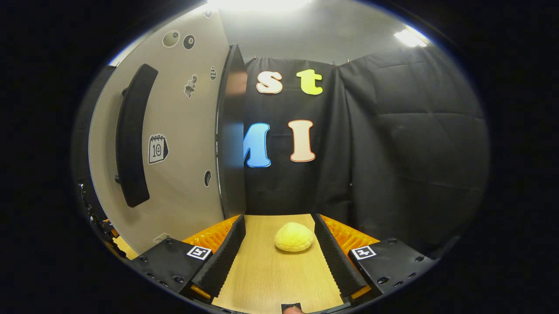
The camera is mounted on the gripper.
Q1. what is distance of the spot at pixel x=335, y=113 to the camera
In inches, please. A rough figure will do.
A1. 33 inches

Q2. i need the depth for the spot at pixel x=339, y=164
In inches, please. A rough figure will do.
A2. 33 inches

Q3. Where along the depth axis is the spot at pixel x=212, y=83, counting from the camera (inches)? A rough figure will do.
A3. 11 inches

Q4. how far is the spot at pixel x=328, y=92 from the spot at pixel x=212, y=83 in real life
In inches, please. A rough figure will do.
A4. 34 inches

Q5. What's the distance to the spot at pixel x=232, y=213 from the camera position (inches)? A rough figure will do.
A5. 16 inches

